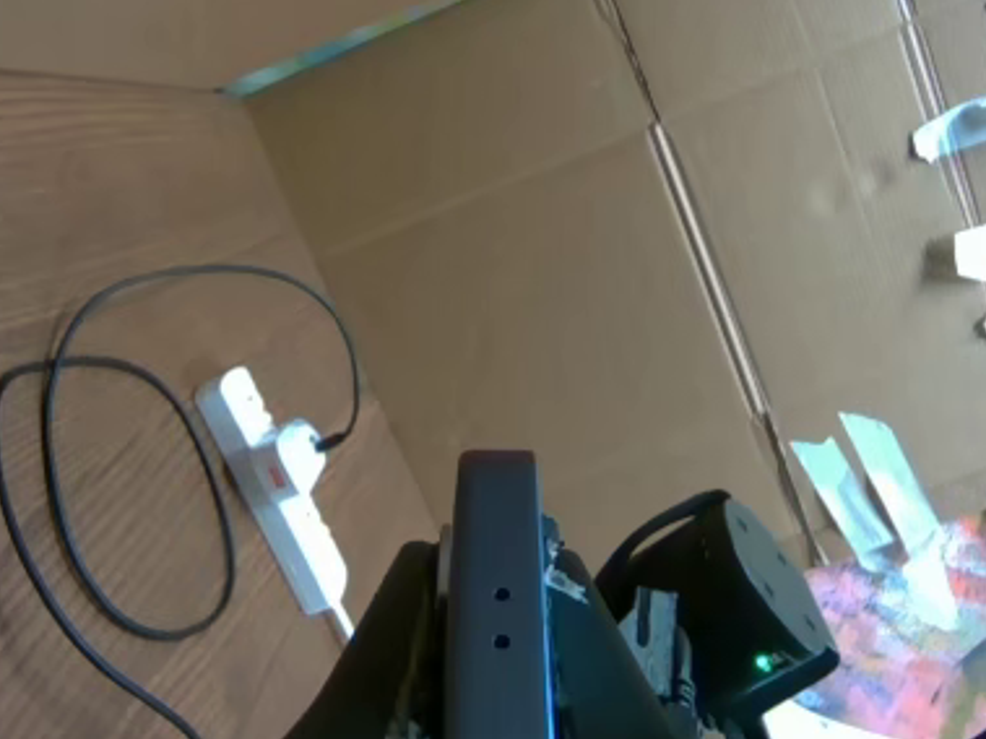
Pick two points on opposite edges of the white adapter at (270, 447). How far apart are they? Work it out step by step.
Actual size: about 20.5 cm
Edges: (232, 369), (342, 590)
Size in pixels = sqrt((342 - 232)^2 + (590 - 369)^2) = 247 px
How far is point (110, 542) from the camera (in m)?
0.489
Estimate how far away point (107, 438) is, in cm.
52.5
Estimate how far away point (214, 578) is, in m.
0.574
